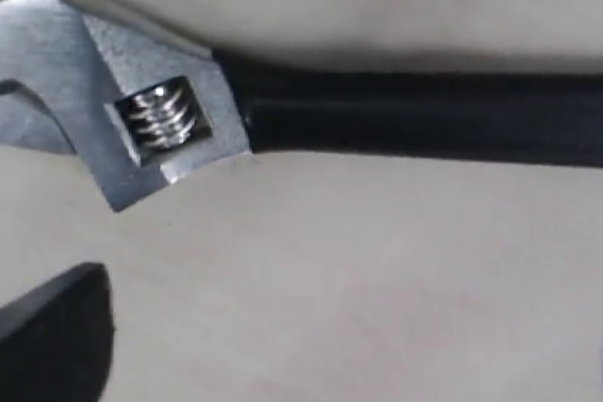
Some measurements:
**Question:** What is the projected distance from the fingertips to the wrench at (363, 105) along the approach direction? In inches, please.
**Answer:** about 1.7 in

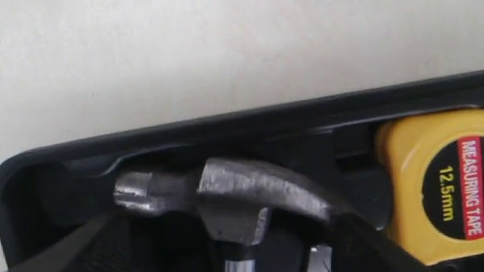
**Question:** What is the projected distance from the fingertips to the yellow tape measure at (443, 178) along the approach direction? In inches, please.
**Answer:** about 1.5 in

